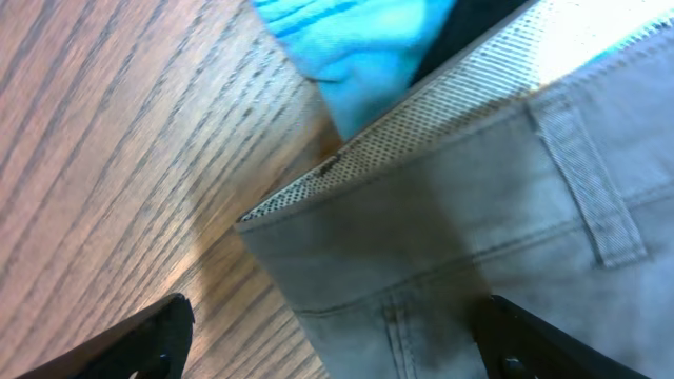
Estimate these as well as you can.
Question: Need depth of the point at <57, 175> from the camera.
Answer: Approx. 125 millimeters

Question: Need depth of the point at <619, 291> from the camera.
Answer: Approx. 100 millimeters

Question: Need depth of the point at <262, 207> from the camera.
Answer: Approx. 109 millimeters

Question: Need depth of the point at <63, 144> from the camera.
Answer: Approx. 122 millimeters

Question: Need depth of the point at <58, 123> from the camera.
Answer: Approx. 120 millimeters

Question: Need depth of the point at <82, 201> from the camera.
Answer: Approx. 127 millimeters

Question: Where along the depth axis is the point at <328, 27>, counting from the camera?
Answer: Approx. 105 millimeters

